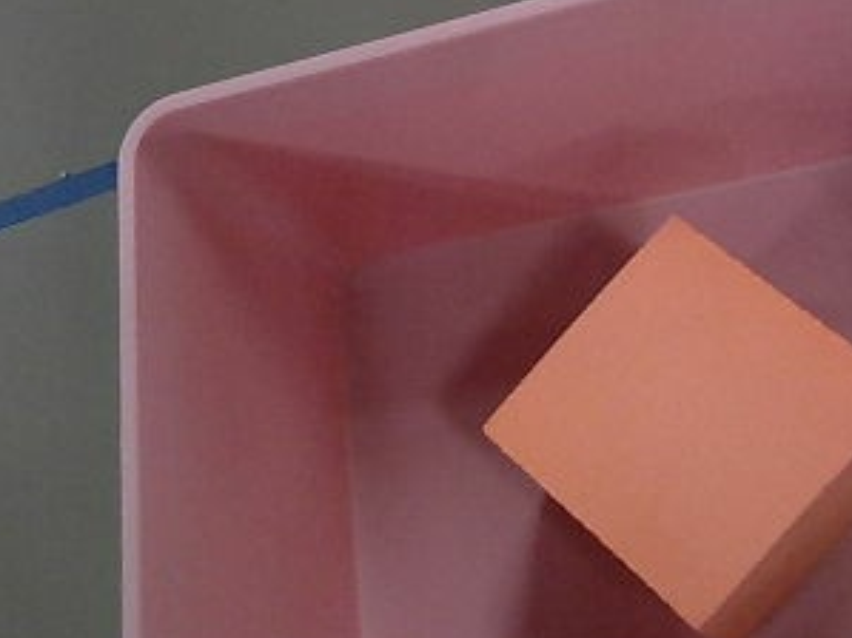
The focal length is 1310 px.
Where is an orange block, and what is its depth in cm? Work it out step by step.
Location: (713, 431)
Edges: (581, 313), (837, 540)
Size in the image = sqrt((837 - 581)^2 + (540 - 313)^2) = 342 px
True size: about 7.6 cm
Depth = focal length * true size / size in the image = 1310 * 7.6 / 342 = 29.1 cm
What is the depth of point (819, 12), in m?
0.265
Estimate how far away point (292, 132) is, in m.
0.299
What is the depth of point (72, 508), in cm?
39.1
